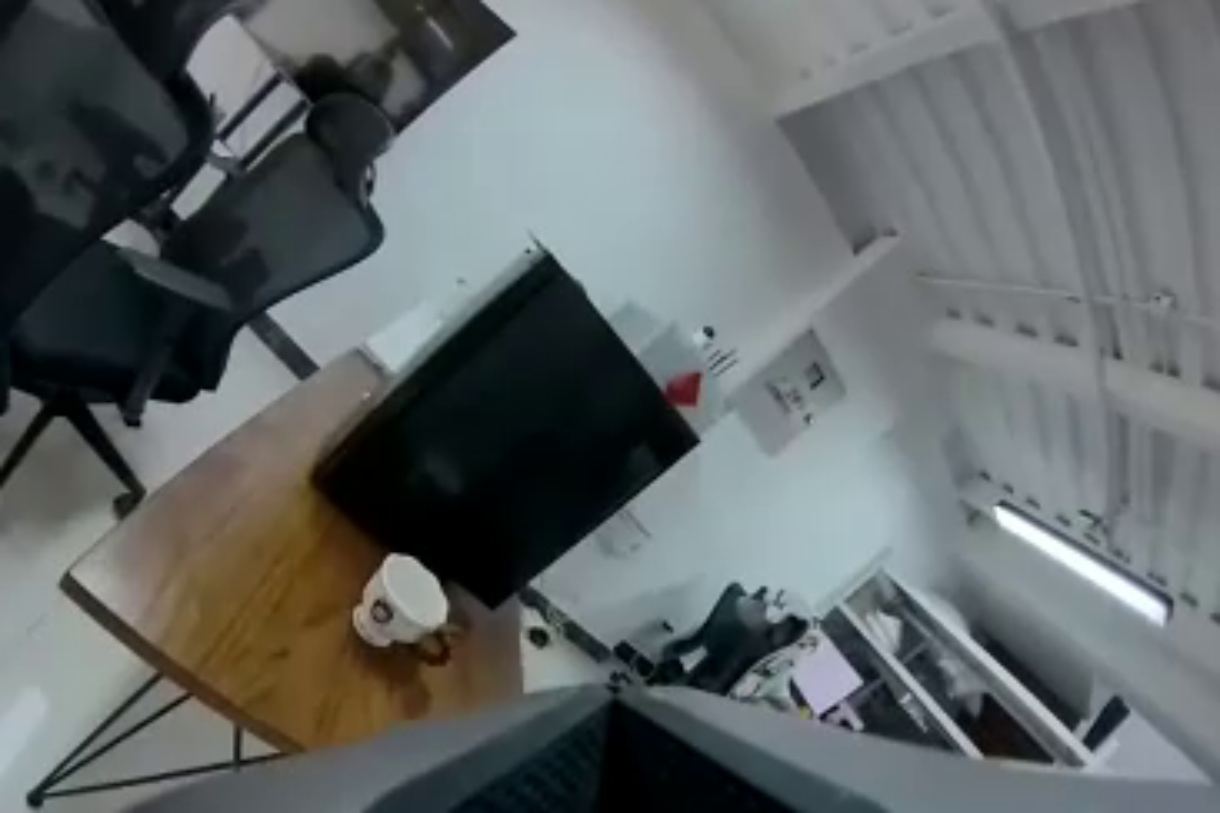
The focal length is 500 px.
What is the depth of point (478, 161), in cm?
202.7
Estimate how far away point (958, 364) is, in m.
2.660
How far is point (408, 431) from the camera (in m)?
0.679
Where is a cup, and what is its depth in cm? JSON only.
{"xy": [398, 598], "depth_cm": 55.0}
